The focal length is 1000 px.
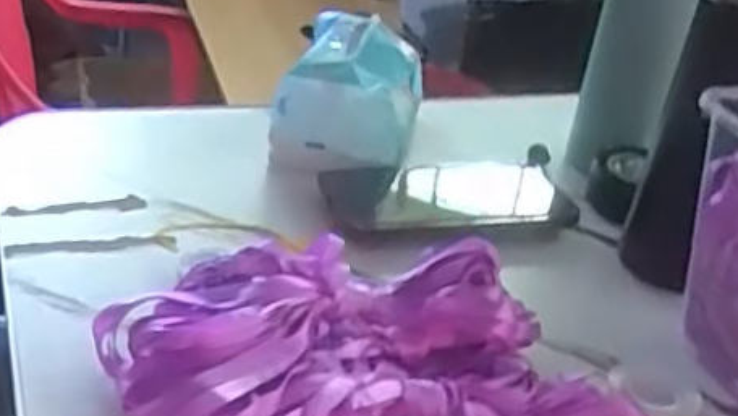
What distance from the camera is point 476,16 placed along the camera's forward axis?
128.5 centimetres

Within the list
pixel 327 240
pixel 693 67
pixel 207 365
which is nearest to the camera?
pixel 207 365

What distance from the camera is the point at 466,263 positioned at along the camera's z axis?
1.750 feet

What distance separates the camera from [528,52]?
1.32m

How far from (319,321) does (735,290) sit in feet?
0.74

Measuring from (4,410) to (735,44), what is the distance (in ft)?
2.40

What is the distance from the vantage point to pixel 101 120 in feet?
2.48

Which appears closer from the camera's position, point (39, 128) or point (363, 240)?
point (363, 240)

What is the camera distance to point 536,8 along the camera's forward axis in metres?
1.29

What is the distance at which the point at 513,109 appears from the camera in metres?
0.86

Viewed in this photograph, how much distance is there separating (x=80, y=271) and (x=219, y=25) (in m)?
1.14

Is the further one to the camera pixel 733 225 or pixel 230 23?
pixel 230 23

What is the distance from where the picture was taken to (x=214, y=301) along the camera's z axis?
0.50 metres

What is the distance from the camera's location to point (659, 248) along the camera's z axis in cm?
65.4

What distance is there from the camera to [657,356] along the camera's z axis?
1.899 feet

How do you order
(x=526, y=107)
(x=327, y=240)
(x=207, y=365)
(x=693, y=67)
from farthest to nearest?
(x=526, y=107) > (x=693, y=67) > (x=327, y=240) > (x=207, y=365)

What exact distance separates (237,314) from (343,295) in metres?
0.06

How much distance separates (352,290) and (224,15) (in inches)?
46.96

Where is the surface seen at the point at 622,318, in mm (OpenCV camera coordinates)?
(147, 65, 593)

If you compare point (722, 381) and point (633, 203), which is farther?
point (633, 203)

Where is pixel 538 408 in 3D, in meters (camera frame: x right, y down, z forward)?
(0.083, 0.099, 0.496)

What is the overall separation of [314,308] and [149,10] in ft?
3.67

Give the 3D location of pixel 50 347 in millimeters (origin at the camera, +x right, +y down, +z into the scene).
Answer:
(-170, 75, 521)
